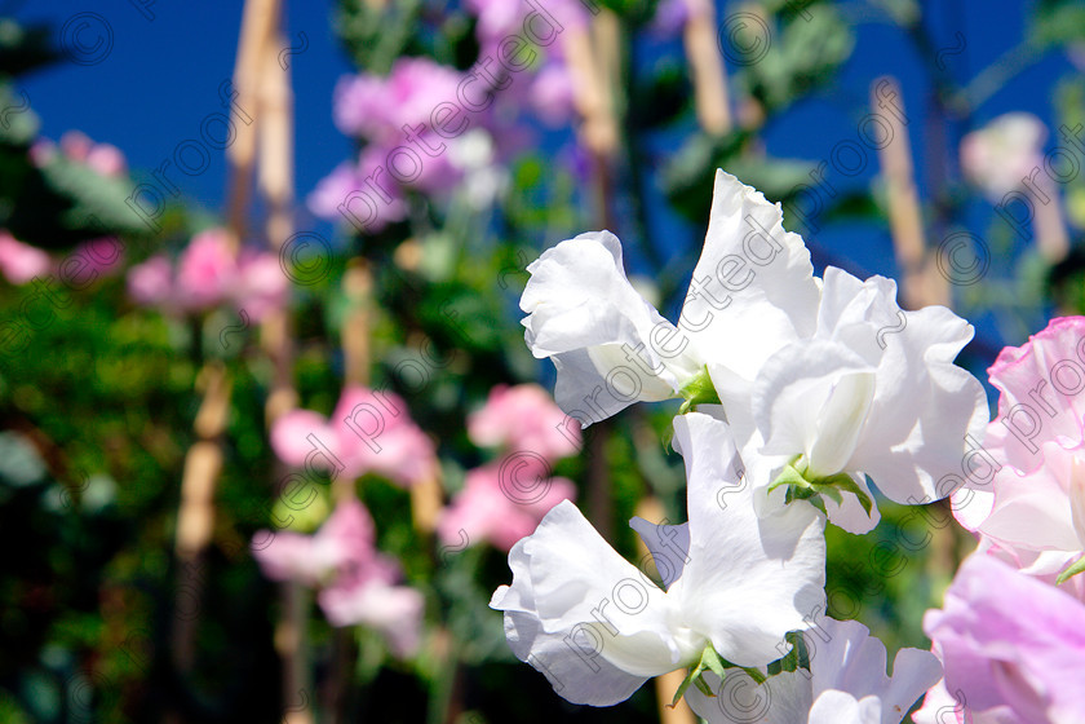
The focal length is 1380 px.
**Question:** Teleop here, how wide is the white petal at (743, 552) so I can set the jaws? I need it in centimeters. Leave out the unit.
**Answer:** 2.4

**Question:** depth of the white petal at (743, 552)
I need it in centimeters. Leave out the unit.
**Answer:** 20.4

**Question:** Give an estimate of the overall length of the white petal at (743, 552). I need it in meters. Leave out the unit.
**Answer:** 0.038

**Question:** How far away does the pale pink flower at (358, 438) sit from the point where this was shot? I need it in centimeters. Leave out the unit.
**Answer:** 53.6

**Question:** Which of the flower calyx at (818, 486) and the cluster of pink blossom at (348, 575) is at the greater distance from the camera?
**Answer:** cluster of pink blossom

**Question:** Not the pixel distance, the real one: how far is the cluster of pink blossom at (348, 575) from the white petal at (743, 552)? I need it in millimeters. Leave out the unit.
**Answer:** 369

